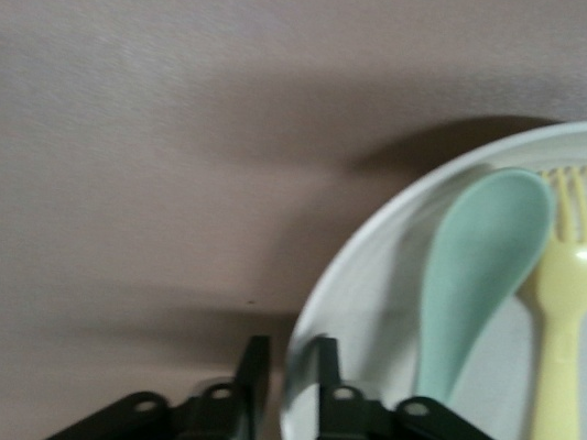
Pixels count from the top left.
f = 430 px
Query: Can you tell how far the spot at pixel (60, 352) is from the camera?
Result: 175 mm
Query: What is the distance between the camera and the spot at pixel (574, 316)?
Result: 153 mm
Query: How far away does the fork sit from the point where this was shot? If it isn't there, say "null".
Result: 152 mm
